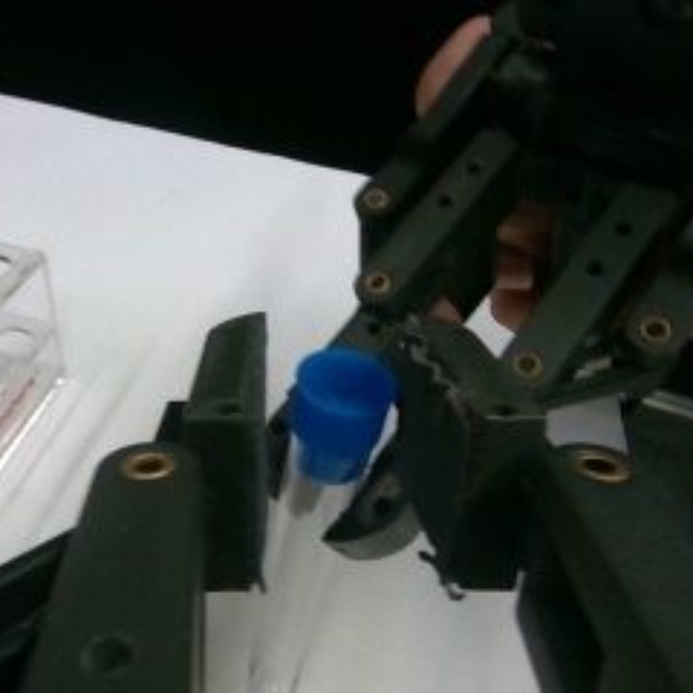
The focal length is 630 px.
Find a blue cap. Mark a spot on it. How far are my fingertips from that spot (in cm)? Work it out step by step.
Where the fingertips would meet: at (330, 388), depth ≈ 11.4 cm
Blue cap: at (336, 414), depth ≈ 10.0 cm
Forward = object depth - fingertip depth = 10.0 - 11.4 = -1.4 cm
Right of the fingertips ≈ 0.0 cm
Down from the fingertips ≈ 0.3 cm
Total distance = sqrt(forward^2 + right^2 + down^2) = sqrt((-1.4)^2 + 0.0^2 + 0.3^2) = 1.4 cm
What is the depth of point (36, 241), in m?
0.374
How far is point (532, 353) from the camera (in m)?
0.115
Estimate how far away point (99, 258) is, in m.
0.368
